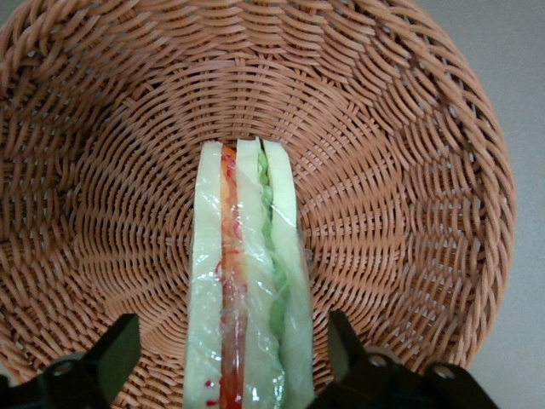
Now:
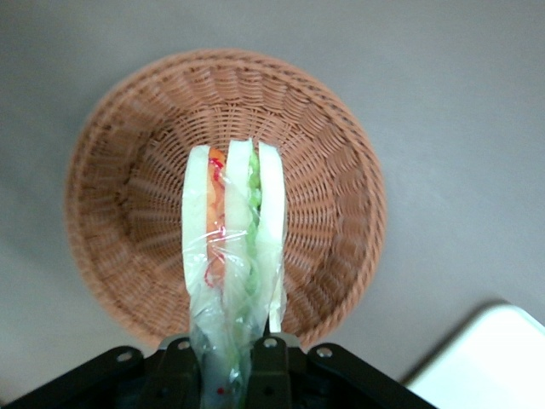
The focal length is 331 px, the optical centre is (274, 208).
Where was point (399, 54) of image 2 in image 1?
out of view
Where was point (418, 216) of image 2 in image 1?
[528, 283]
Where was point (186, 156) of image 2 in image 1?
[176, 132]
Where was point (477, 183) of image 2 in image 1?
out of view
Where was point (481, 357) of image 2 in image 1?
out of view
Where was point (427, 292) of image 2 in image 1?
[516, 396]
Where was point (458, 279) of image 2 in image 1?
out of view
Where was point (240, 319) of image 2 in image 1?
moved
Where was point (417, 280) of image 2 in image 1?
[504, 376]
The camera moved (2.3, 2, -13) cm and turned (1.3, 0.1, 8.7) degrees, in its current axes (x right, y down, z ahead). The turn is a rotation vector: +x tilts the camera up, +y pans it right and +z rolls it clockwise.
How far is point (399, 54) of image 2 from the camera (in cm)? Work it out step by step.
Match in image 1: out of view, so can't triangulate
Estimated depth ≈ 31.6 cm
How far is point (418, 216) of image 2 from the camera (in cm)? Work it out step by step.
Match in image 1: (528, 283)
Lens distortion: small
Without the rotation = (528, 283) rotated by (-1.3, -0.1, -8.7) degrees = (537, 251)
Shift in x = 537 - 418 = 119 px
Pixels from centre = 537 - 274 = 263 px
Depth = (focal length · move right - pixels from centre · move ahead) / shift = (331 · 2.3 - 263 · (-13)) / 119 = (761.3 - (-3419)) / 119 = 4180.3 / 119 = 35.1 cm
